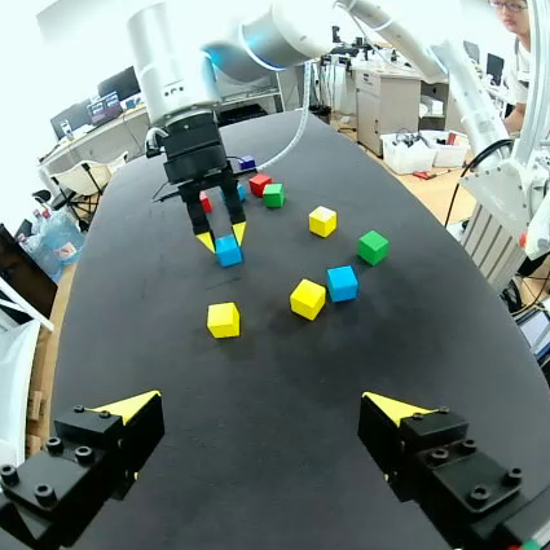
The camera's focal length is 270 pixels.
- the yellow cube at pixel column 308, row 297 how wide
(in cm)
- It measures about 3.7 centimetres.
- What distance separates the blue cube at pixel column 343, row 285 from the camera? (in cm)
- Depth: 30.5 centimetres.
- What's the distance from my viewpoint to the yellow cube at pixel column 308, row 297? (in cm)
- Roughly 30.4 centimetres.
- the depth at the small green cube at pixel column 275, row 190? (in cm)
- That's 43.8 centimetres.
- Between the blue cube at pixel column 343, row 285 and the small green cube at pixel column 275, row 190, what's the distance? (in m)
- The distance is about 0.225 metres.
